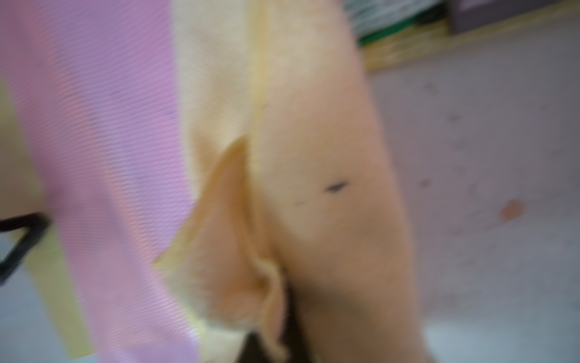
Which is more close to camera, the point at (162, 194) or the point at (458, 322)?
The point at (458, 322)

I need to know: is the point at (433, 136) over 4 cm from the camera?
Yes

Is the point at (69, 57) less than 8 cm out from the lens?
No

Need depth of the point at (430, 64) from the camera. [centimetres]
6.6 cm

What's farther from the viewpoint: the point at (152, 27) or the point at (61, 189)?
The point at (61, 189)

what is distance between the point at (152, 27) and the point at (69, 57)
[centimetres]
7.2 cm

